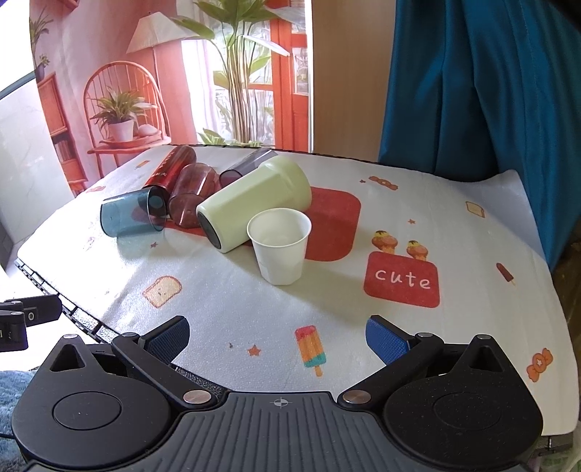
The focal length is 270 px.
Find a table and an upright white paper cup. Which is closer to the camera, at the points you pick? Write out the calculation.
Table: at (472, 254), depth ≈ 30.8 cm
Upright white paper cup: at (279, 250), depth ≈ 24.9 cm
Compare the depths: 24.9 < 30.8
Answer: upright white paper cup
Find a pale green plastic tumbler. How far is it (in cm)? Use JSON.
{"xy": [255, 203], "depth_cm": 30.6}
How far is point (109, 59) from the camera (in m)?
0.61
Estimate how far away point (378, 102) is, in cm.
48.9
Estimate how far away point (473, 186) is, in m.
0.44
